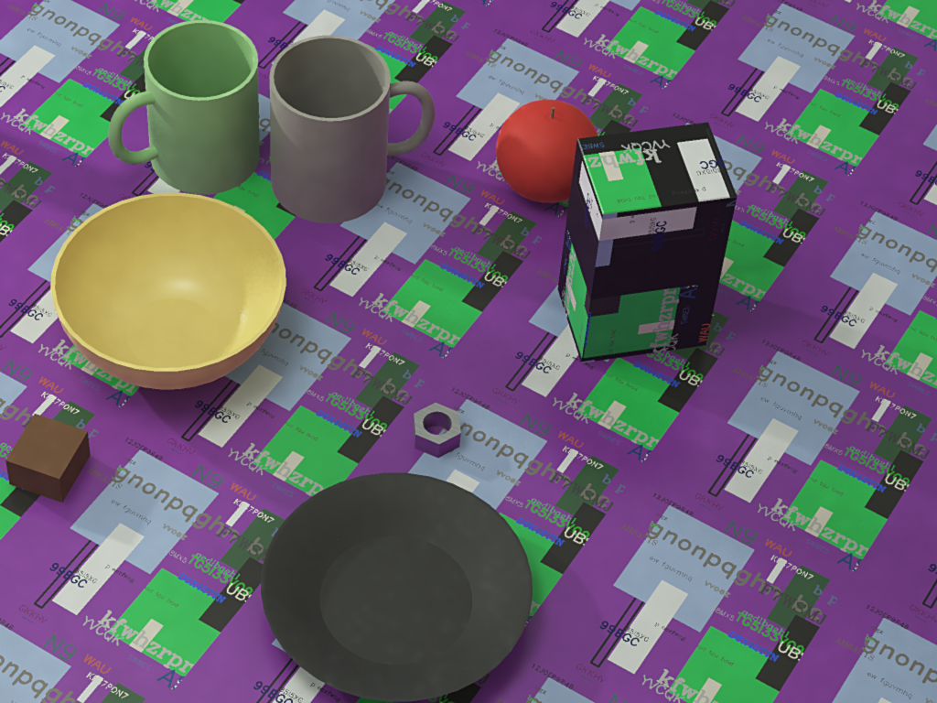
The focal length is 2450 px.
Measure the straight-line distance from point 251,372 to point 215,293. In metres, please. Return JSON. -> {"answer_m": 0.07}
The plate located at 396,587 closer than 0.82 m to the lens? Return JSON. -> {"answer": false}
How far is the bowl located at 168,289 from me, looking through this camera? In metres, please. Return JSON. -> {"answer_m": 1.81}
